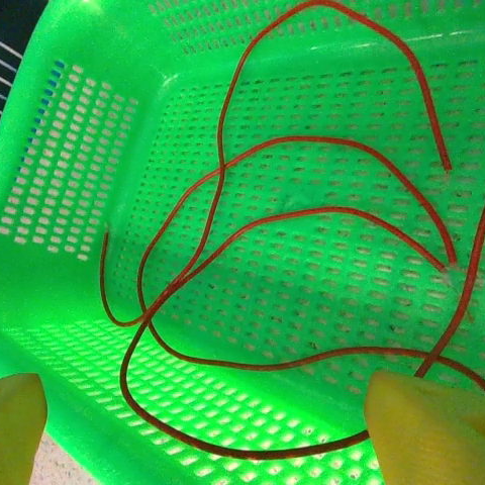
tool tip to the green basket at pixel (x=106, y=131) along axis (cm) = 24.1
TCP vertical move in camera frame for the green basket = up
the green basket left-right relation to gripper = left
